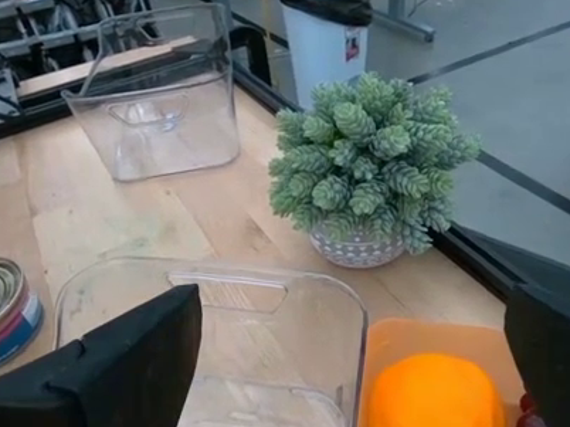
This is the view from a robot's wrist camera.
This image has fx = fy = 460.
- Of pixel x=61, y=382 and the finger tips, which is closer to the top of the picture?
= the finger tips
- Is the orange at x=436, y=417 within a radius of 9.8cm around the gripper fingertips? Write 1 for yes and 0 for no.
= 0
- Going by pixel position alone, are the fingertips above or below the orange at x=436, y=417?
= above
